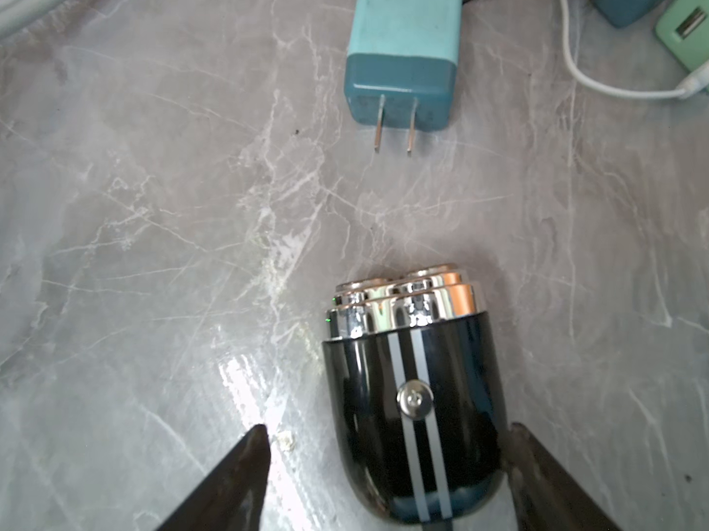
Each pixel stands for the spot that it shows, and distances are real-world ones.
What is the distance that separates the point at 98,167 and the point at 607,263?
22.3 cm

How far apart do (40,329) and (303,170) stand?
130 millimetres

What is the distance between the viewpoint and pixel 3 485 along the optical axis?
15.1cm

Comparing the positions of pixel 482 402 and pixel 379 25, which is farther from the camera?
pixel 379 25

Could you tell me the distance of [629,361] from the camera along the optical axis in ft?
0.38

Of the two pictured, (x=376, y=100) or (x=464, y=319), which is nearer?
(x=464, y=319)

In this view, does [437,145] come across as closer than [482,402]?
No

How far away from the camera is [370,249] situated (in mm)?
136

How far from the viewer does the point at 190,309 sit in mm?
146

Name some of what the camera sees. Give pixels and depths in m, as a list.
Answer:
- teal charger [403,45]: 0.116 m
- electric shaver [416,400]: 0.095 m

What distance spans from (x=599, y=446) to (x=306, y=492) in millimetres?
110

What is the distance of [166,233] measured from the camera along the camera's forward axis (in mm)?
152

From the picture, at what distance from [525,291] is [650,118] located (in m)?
0.09

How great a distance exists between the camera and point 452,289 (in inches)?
3.90

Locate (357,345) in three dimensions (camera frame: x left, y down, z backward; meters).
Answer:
(-0.001, 0.022, -0.100)

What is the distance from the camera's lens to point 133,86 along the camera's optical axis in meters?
0.16

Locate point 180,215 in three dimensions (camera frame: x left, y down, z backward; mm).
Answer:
(75, -21, -152)

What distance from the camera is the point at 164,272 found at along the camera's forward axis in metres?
0.15
